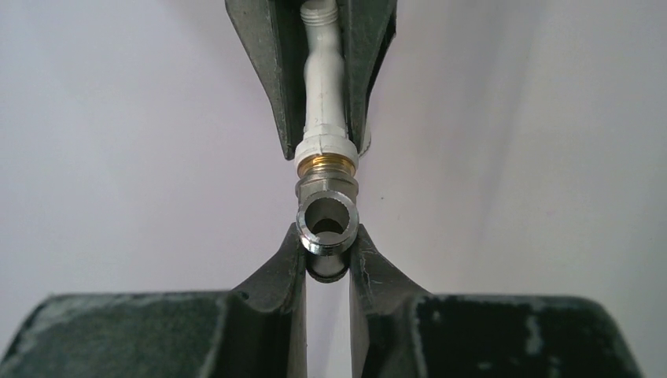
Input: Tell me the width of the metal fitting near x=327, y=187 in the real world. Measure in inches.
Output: 0.8in
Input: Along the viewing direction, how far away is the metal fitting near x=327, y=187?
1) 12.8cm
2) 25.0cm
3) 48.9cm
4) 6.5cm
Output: 1
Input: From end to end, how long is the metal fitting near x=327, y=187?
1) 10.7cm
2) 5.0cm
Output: 2
